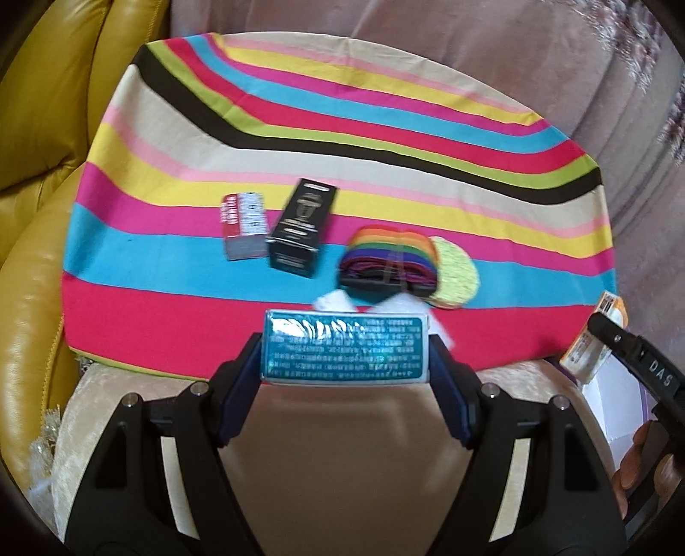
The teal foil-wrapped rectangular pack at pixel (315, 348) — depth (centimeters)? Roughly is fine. About 10 cm
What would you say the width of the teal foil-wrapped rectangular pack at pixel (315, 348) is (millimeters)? About 29 mm
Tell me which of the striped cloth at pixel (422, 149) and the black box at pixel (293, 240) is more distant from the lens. The striped cloth
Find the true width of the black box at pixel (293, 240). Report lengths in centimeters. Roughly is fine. About 4 cm
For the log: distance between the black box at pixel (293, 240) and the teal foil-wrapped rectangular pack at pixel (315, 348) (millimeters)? About 109 mm
